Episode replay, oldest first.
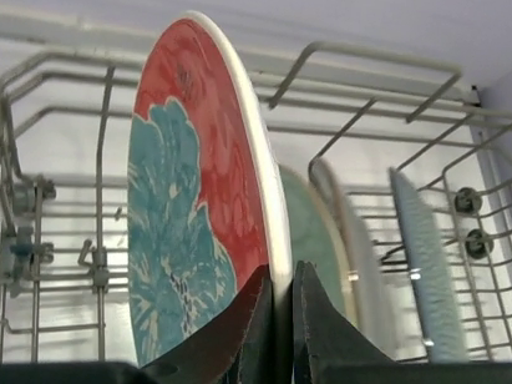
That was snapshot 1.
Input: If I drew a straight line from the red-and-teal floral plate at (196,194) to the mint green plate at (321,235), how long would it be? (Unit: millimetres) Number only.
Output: 79
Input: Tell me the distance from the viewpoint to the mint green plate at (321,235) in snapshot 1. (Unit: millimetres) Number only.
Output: 247
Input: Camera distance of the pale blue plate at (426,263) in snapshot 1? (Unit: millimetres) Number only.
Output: 287
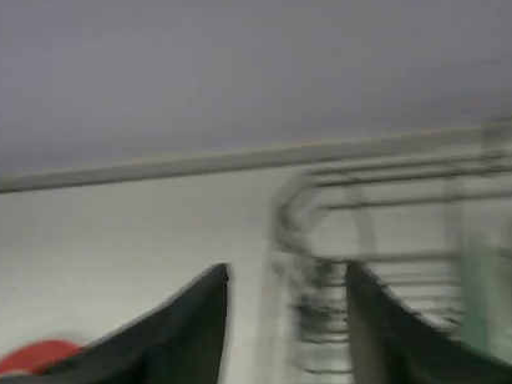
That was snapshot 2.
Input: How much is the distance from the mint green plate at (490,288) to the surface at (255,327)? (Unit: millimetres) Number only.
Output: 245
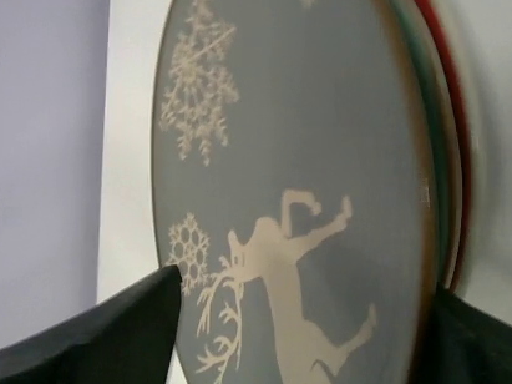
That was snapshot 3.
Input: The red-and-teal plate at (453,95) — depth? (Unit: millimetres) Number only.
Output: 158
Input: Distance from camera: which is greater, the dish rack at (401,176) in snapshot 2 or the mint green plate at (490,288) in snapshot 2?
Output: dish rack
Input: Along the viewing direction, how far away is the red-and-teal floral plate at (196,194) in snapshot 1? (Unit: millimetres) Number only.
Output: 195
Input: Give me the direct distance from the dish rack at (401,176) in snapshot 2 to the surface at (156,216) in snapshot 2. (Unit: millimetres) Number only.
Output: 316
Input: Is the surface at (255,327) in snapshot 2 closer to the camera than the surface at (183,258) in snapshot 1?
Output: no
